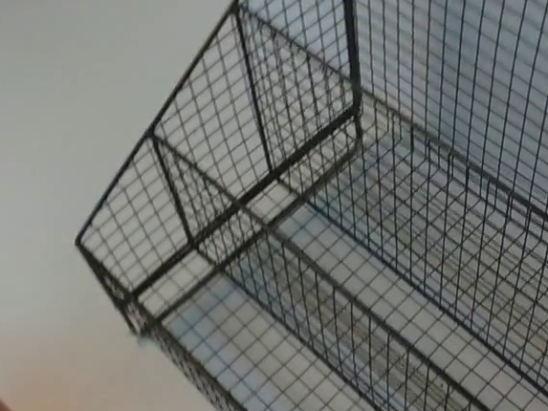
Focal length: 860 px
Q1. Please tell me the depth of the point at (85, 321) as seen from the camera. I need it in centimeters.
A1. Close to 61.5 cm.

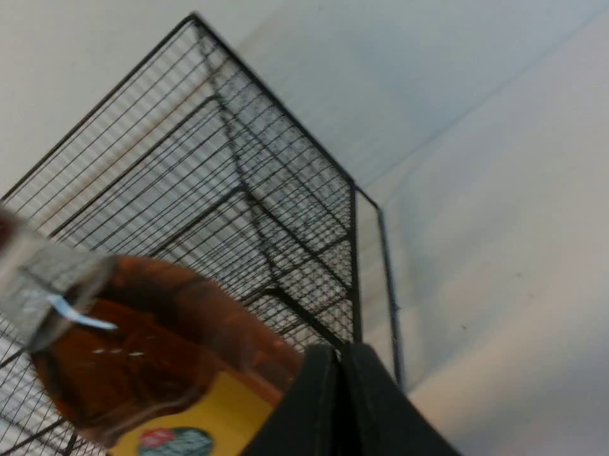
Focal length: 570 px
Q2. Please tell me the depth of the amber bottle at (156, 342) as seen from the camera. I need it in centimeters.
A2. Close to 21.2 cm.

